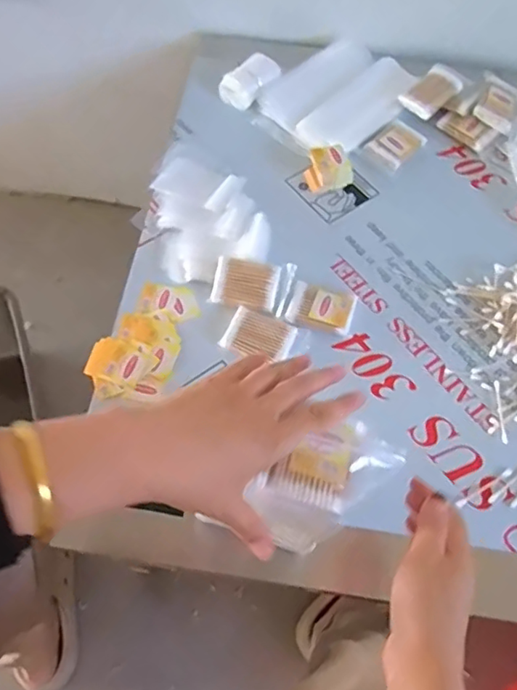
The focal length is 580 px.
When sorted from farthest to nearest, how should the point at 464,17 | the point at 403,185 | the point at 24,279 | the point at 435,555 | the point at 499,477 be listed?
1. the point at 464,17
2. the point at 24,279
3. the point at 403,185
4. the point at 499,477
5. the point at 435,555

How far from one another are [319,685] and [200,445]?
0.29 metres

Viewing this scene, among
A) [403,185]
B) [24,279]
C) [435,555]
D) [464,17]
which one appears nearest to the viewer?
[435,555]

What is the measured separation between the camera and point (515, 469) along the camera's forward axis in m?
0.61

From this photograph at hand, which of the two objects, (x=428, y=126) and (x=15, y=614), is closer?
(x=15, y=614)

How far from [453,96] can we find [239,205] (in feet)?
1.12

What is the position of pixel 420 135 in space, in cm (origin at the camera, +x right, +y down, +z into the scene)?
(22.4, -29.0, 80.4)

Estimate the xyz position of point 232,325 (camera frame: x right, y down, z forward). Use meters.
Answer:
(-0.030, -0.022, 0.667)

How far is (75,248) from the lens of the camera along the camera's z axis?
4.105 feet

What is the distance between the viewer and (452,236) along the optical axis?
74.4cm

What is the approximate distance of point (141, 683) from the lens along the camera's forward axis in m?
0.89

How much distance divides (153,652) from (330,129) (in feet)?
2.73

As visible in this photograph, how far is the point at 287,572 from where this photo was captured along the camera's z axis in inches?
24.03

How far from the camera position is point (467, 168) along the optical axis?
793mm

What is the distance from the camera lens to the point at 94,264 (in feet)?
4.10

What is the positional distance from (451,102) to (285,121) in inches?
9.04

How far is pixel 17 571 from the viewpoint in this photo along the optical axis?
66.5 centimetres

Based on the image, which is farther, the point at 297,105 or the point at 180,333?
the point at 297,105

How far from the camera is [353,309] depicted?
0.68 meters

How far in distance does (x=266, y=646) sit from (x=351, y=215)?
2.260ft

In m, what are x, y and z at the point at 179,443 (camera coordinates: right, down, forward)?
(-0.047, 0.058, 0.344)

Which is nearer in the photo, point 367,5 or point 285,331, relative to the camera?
point 285,331

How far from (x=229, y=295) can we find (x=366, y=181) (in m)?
0.26
